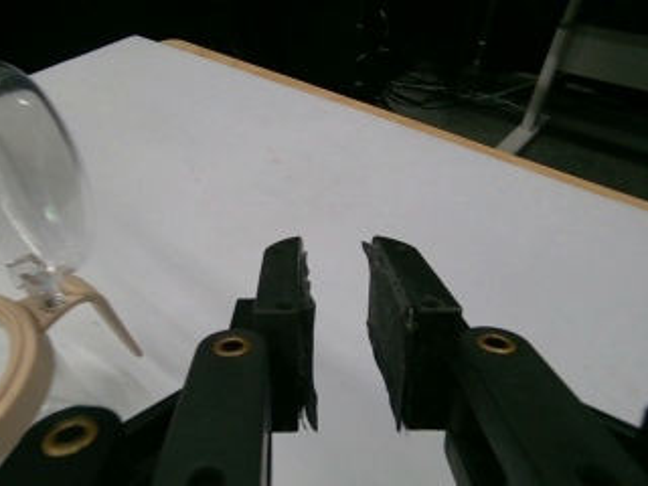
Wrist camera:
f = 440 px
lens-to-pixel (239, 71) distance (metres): 0.517
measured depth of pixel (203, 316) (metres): 0.274
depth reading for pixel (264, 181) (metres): 0.373
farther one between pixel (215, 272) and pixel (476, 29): pixel (476, 29)
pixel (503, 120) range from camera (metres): 1.791
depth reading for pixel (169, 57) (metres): 0.543
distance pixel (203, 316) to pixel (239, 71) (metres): 0.350
